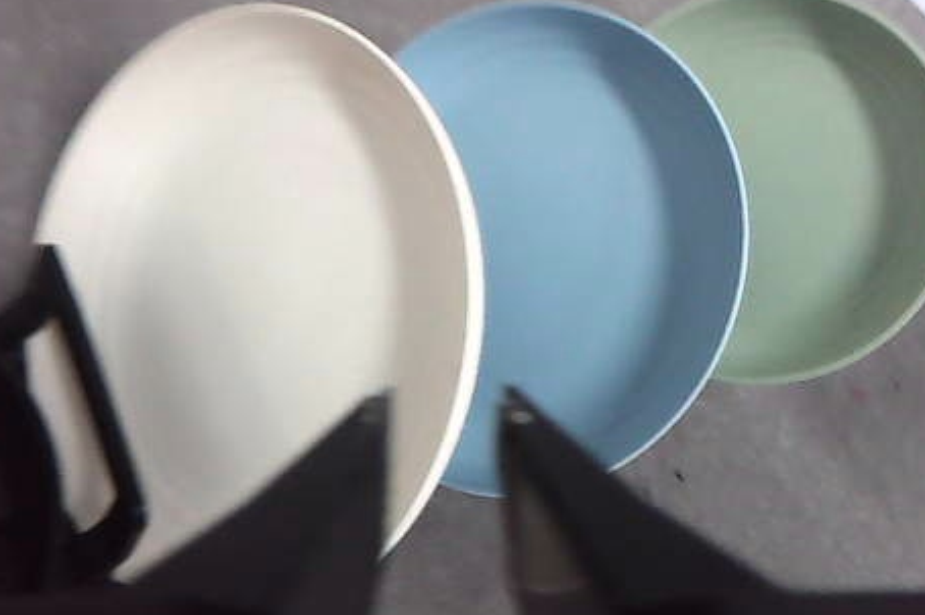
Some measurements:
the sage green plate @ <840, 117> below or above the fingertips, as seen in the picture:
above
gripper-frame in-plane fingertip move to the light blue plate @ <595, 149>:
6.2 centimetres to the right, 3.3 centimetres down
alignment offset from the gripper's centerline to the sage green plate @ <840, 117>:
19.9 centimetres to the right, 3.9 centimetres down
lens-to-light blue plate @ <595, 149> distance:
38.9 centimetres
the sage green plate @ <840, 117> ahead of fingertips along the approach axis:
35.7 centimetres
